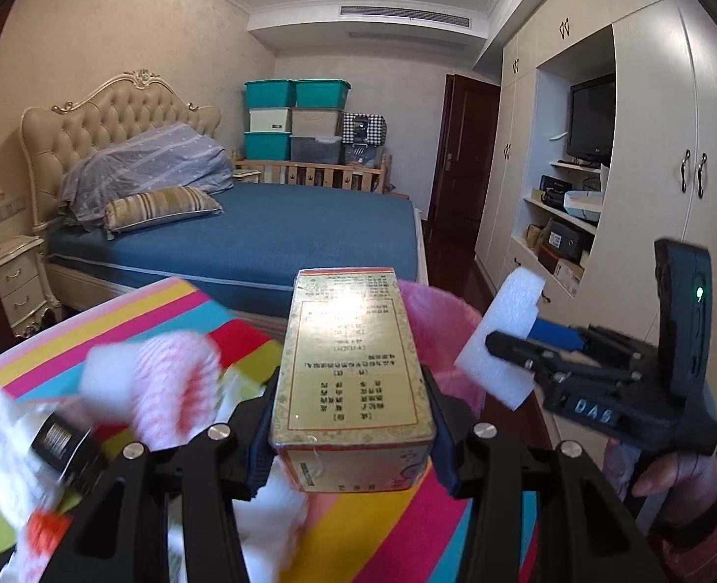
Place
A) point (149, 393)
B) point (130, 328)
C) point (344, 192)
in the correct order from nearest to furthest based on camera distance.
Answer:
point (149, 393) < point (130, 328) < point (344, 192)

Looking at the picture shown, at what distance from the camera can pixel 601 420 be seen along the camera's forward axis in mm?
95

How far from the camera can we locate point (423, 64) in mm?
2932

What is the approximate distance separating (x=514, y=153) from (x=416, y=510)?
7.602 ft

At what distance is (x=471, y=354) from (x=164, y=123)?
257.6 centimetres

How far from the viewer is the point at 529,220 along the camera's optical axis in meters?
1.764

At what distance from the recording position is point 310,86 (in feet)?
8.562

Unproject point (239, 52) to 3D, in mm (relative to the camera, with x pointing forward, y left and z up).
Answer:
(2425, 1312, 2700)

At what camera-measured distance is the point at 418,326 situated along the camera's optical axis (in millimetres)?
464

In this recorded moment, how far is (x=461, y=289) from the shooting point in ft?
7.445

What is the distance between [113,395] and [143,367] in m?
0.073

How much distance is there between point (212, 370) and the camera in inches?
7.35

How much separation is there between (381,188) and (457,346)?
2.798 metres

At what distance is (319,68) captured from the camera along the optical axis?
3.175 m

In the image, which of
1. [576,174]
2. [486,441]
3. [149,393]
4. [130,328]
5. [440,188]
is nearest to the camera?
[486,441]

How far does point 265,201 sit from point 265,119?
75.90 inches

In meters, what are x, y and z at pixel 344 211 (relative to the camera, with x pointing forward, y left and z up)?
(1.510, 0.069, 0.408)

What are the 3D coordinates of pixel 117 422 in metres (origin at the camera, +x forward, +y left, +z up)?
(0.185, 0.213, -0.114)

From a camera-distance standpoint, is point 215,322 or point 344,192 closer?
point 215,322

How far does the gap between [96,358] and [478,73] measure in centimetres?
421.3

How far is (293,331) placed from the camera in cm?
11.6

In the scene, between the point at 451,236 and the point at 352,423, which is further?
the point at 451,236

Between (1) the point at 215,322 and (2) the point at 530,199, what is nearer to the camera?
(1) the point at 215,322
